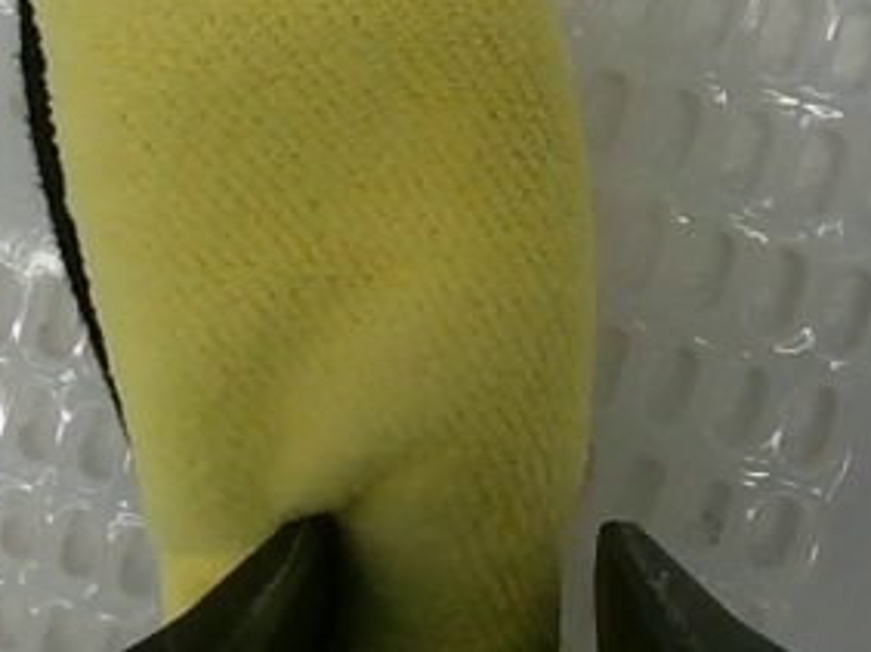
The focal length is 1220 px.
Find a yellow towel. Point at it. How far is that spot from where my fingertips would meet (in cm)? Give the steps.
Where the fingertips would meet: pixel (461, 552), depth: about 14.9 cm
Yellow towel: pixel (328, 186), depth: about 12.2 cm
Ahead = object depth - fingertip depth = 12.2 - 14.9 = -2.7 cm
Right of the fingertips: about -1.3 cm
Down from the fingertips: about -4.0 cm
Distance = sqrt(ahead^2 + right^2 + down^2) = sqrt((-2.7)^2 + (-1.3)^2 + (-4.0)^2) = 5.0 cm
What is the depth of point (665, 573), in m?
0.126
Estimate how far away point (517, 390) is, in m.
0.127
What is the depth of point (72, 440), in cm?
17.6
